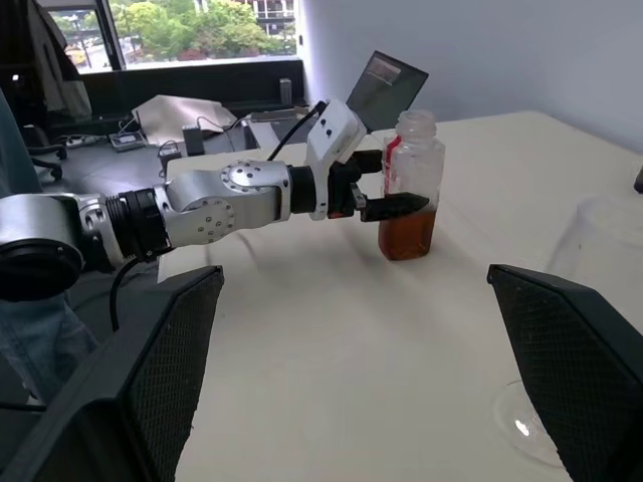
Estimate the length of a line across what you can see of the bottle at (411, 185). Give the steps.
True span ≈ 15.5 cm
Edge pixels: (406, 259), (418, 110)
Span in the image = √((418 − 406)² + (259 − 110)²) = 149 px
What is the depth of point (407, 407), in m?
0.297
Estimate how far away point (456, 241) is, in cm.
45.5
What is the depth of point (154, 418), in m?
0.064
